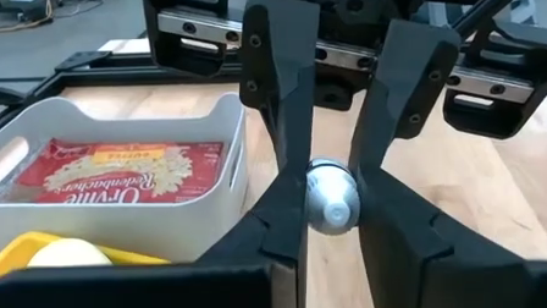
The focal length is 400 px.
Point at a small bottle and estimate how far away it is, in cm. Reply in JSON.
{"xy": [332, 194], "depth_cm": 9.6}
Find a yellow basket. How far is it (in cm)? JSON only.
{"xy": [12, 254], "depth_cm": 23.7}
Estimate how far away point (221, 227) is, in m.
0.260
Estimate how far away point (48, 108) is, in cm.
34.9
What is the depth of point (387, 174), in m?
0.096
